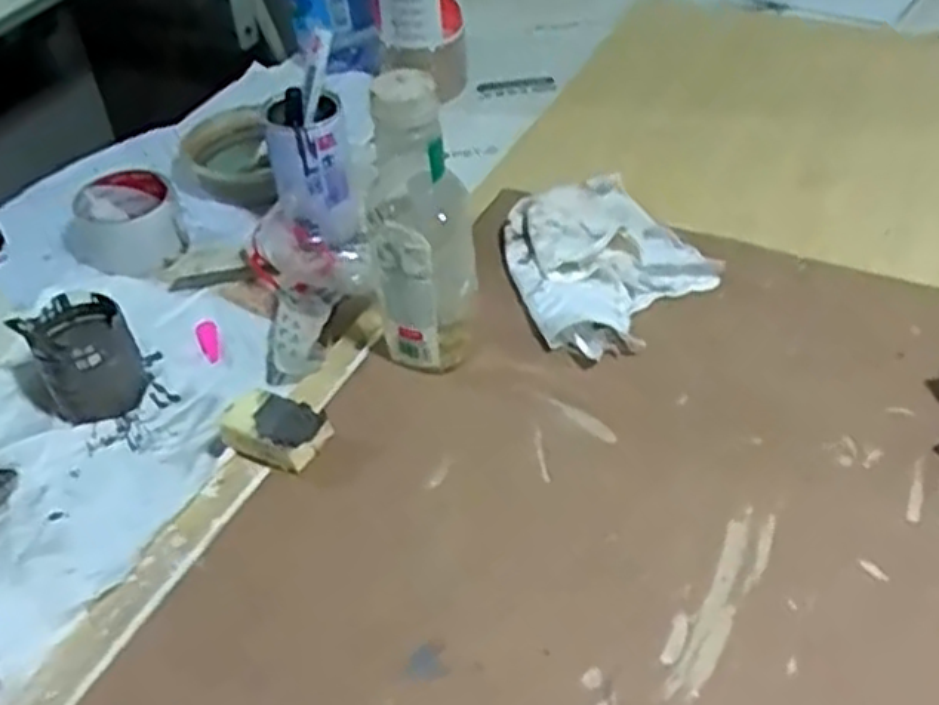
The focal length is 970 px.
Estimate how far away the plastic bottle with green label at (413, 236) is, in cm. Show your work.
Edges: (401, 68), (434, 370)
Real size ≈ 19.5 cm
Size in pixels = √((434 - 401)² + (370 - 68)²) = 304 px
Depth = focal length · real size / size in pixels = 970 · 19.5 / 304 = 62.2 cm
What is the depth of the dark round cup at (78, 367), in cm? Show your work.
Edges: (56, 295), (112, 419)
Real size ≈ 9.5 cm
Size in pixels = √((112 - 56)² + (419 - 295)²) = 136 px
Depth = focal length · real size / size in pixels = 970 · 9.5 / 136 = 67.8 cm
